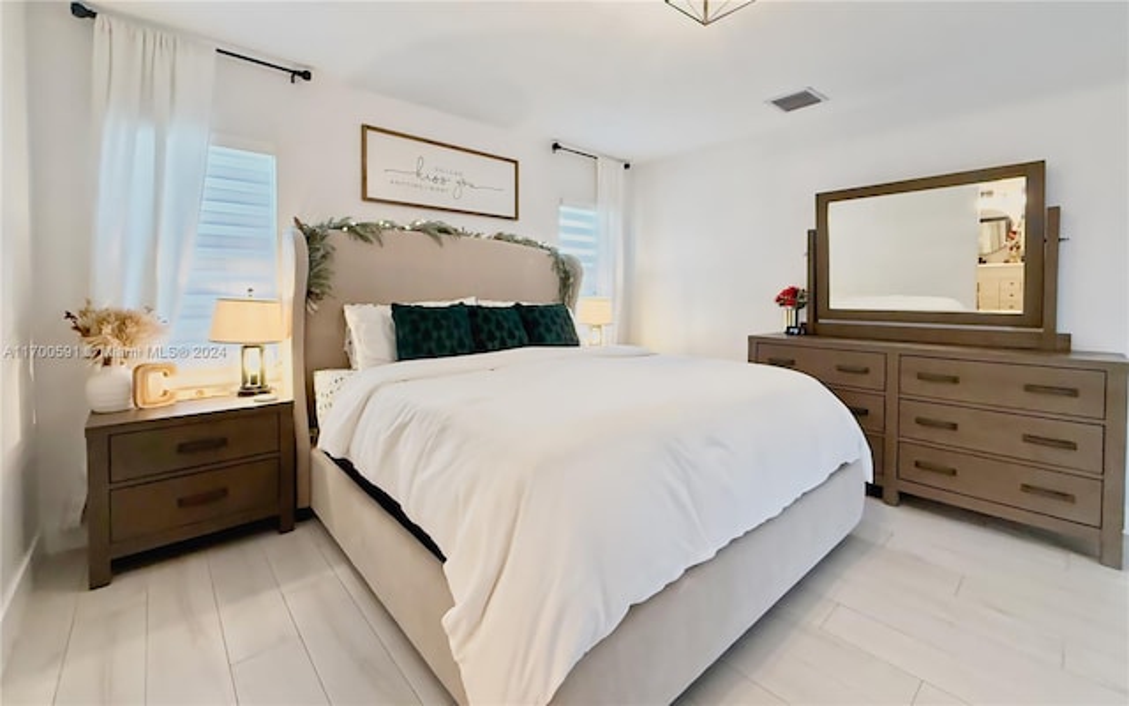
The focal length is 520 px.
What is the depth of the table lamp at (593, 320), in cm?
407.0
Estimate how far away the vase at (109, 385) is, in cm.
212.9
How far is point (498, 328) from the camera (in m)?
2.936
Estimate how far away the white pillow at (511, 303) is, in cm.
335.5
